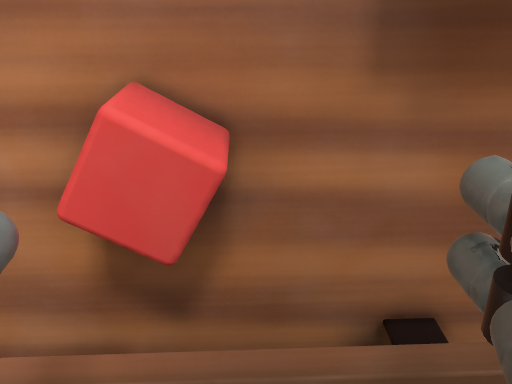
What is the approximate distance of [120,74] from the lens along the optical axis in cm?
20.1

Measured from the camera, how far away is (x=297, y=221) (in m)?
0.233

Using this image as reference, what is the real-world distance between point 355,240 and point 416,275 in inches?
1.62

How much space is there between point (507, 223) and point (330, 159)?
0.395 ft

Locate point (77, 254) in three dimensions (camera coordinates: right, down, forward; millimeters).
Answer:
(-91, 32, 237)

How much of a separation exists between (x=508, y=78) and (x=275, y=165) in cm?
11.1

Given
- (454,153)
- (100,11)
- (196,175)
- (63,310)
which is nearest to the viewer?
(196,175)

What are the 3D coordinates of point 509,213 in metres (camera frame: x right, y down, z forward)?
(0.056, 0.005, 0.103)

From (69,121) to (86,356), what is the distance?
10.2cm

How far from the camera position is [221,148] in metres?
0.181

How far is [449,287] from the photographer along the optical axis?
0.825 ft

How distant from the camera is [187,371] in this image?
0.183m

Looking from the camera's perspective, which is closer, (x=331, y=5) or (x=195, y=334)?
(x=331, y=5)

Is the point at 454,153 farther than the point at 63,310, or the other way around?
the point at 63,310

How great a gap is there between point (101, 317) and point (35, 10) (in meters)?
0.157

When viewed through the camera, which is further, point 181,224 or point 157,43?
point 157,43

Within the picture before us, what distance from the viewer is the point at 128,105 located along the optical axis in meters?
0.169

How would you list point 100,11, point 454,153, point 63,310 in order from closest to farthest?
point 100,11
point 454,153
point 63,310

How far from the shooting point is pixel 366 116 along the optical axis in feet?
0.694

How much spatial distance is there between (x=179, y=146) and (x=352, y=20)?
9.3 centimetres

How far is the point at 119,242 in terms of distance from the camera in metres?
0.178

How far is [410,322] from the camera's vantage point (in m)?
0.255

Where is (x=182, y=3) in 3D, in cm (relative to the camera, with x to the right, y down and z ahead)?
(-3.0, -7.7, 19.0)
